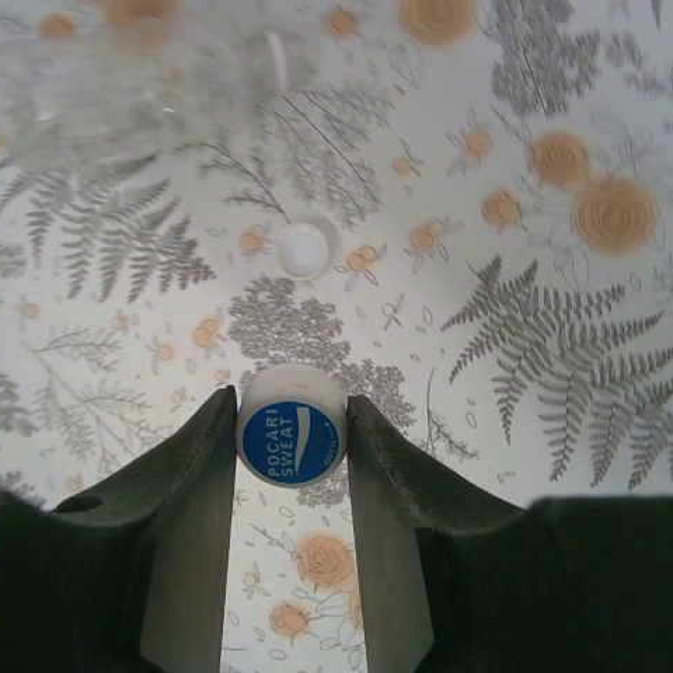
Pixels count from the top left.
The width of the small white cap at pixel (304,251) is three centimetres.
